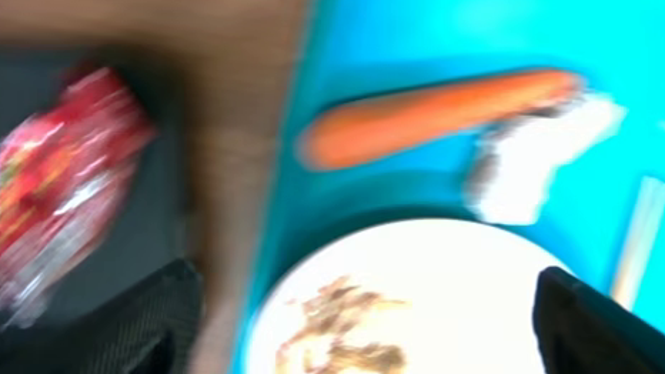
Prompt: For a person standing opposite the camera and facing it, which side of the carrot is the shiny red wrapper on from their point of view, left or right?
Response: Right

Prompt: If you widened the canvas to add room next to the shiny red wrapper on the side away from the carrot, which edge would you extend, left or right?
Response: Left

Prompt: If you crop this photo from the top edge downward, is the carrot the last of the two to be cut away, compared with the shiny red wrapper?
Response: No

Prompt: In top-left-origin pixel coordinates, would checking whether the y of the carrot exceeds the y of the shiny red wrapper return true?
Response: No

